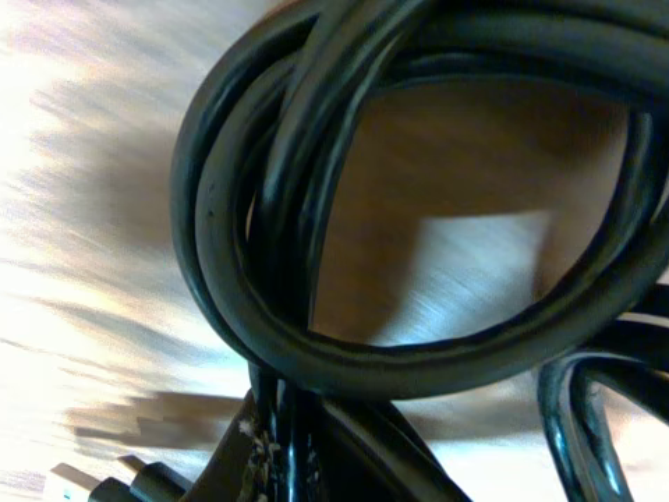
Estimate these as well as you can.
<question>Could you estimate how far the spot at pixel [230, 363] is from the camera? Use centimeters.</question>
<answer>around 9.2 centimeters</answer>
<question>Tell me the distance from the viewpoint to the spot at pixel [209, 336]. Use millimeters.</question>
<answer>around 88 millimeters</answer>
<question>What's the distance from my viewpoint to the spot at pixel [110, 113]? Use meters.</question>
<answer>around 0.066 meters</answer>
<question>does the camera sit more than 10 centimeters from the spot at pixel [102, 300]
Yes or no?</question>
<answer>no</answer>
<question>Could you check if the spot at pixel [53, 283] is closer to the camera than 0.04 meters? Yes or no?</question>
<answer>no</answer>
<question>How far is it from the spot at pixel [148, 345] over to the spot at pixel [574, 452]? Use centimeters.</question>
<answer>around 9.1 centimeters</answer>
